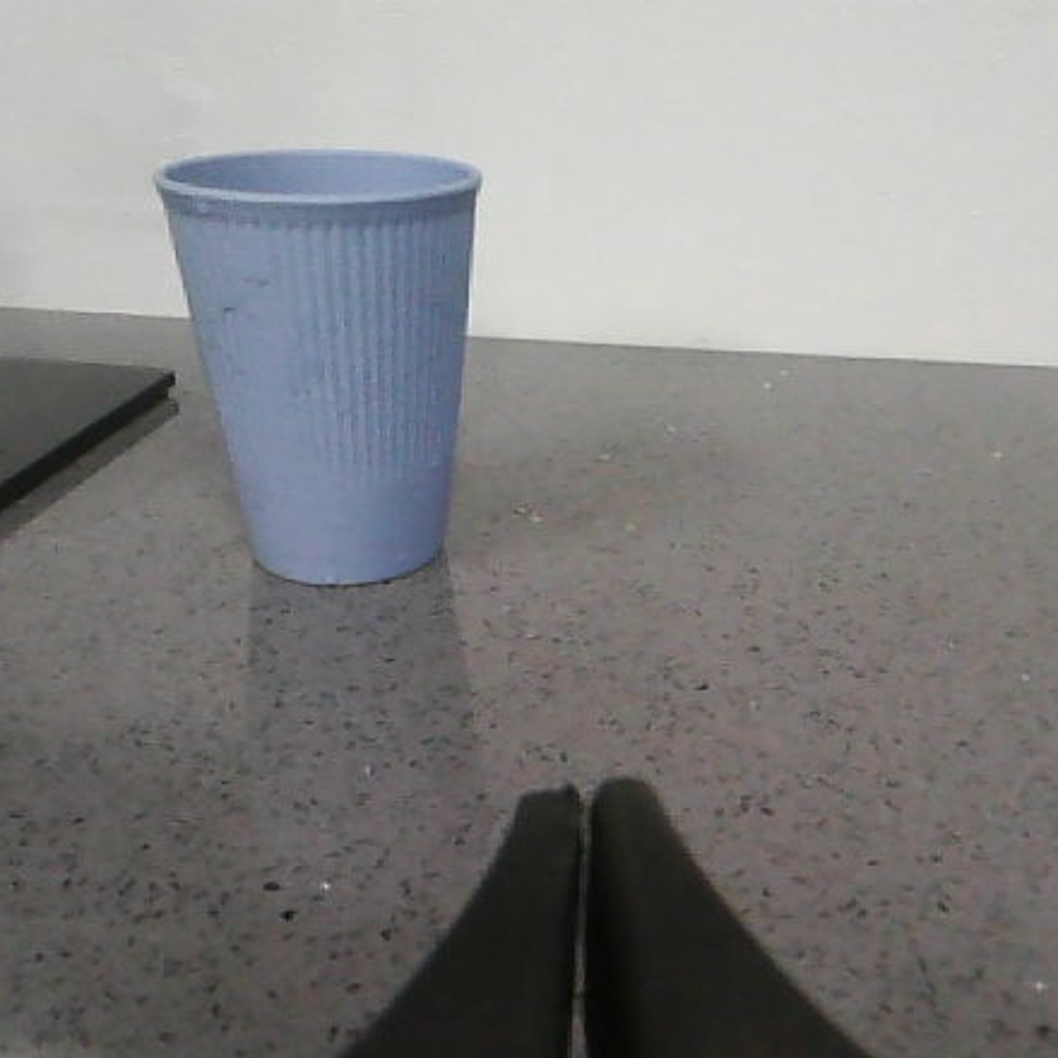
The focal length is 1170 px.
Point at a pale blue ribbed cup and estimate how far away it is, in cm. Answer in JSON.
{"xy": [323, 263], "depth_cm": 27.1}
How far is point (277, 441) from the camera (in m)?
0.303
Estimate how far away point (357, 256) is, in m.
0.271
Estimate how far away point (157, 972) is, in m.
0.201
